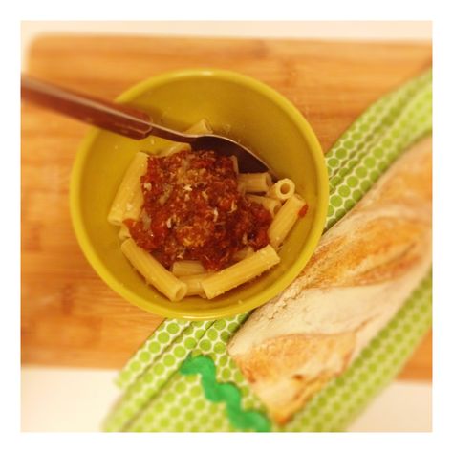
Prompt: Give me the width of the yellow bowl located at (230, 119), please. Report lengths in millimetres. No need to be exact. Say it as you would aloud.
Response: one hundred fifty-four millimetres

Prompt: please estimate depth for the metal spoon located at (130, 120)
Report lengths in millimetres. No need to be exact. Say it as you would aloud.
Response: four hundred forty-three millimetres

Prompt: What is the true 3D distance from the crusty bread loaf located at (341, 290) to the metal spoon located at (130, 120), in millimetres? No need to be exact. Say it as you would aloud.
Response: one hundred seventy-two millimetres

Prompt: Give me the range from the camera to the yellow bowl located at (230, 119). Report lengths in millimetres. No need to be exact. Say it as you would aloud.
Response: four hundred seventy-four millimetres

